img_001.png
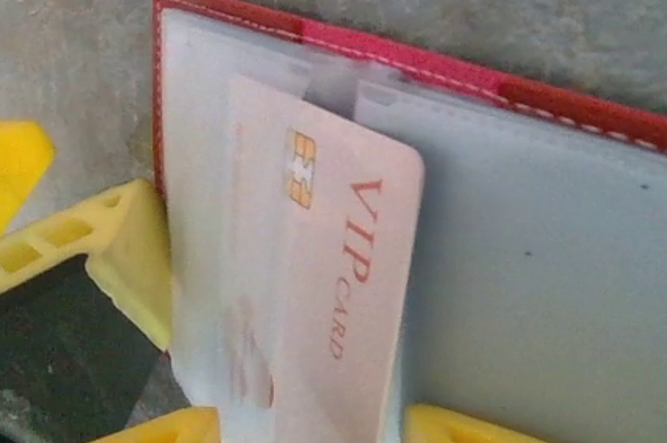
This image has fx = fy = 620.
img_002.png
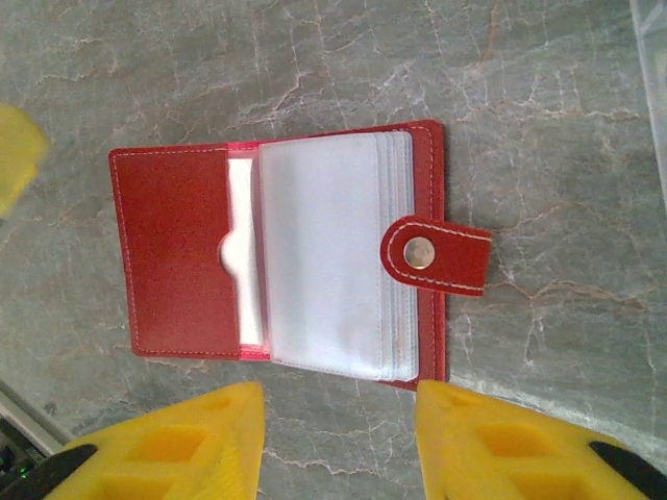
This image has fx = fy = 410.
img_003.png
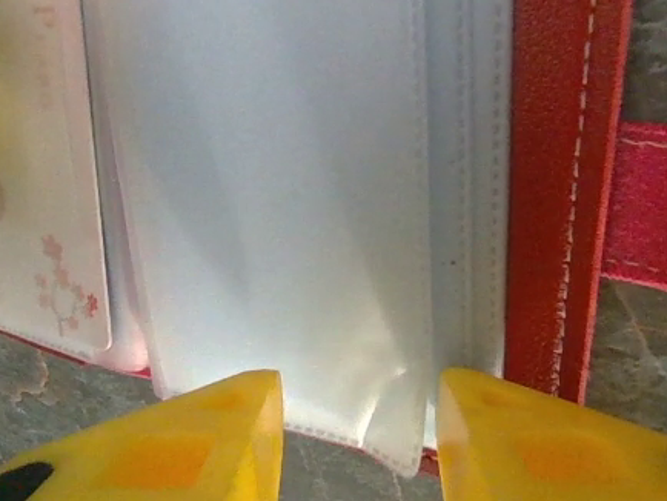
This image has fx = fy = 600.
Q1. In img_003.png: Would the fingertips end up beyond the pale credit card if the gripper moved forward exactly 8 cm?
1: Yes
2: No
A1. 1

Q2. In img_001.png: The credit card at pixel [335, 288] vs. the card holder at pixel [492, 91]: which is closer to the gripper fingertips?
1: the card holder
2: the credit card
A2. 2

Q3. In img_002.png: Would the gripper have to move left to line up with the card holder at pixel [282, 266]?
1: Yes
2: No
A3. 1

